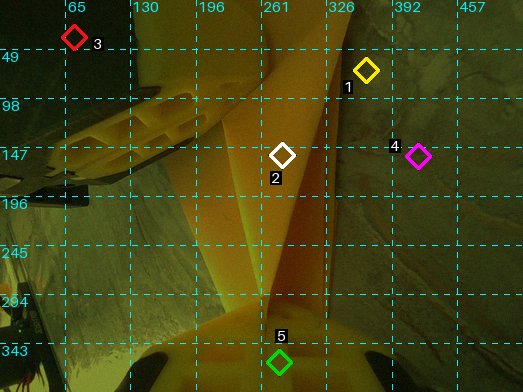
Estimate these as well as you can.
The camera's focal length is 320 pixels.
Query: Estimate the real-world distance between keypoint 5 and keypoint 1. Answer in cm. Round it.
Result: about 7 cm
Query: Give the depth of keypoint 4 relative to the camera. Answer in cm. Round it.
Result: about 7 cm
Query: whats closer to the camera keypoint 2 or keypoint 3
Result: keypoint 3
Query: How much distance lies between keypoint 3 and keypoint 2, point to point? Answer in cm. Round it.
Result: about 6 cm
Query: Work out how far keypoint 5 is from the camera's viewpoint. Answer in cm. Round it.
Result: about 6 cm
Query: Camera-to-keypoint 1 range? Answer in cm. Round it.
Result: about 8 cm
